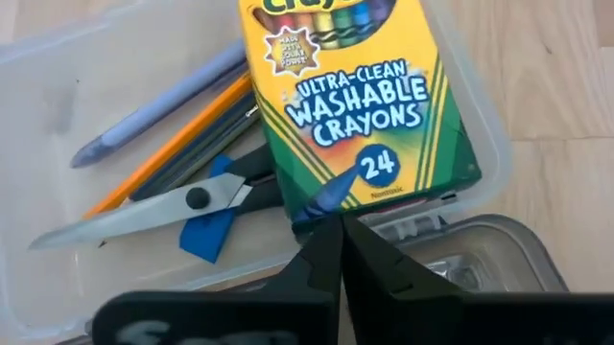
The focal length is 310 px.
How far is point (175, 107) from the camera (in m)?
0.154
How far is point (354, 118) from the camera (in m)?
0.111
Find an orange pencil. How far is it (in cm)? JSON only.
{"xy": [240, 87], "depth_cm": 14.5}
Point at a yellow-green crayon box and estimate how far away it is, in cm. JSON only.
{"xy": [367, 138], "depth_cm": 11.0}
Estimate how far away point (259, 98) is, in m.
0.116
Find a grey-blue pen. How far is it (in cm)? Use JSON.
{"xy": [226, 66], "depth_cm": 14.9}
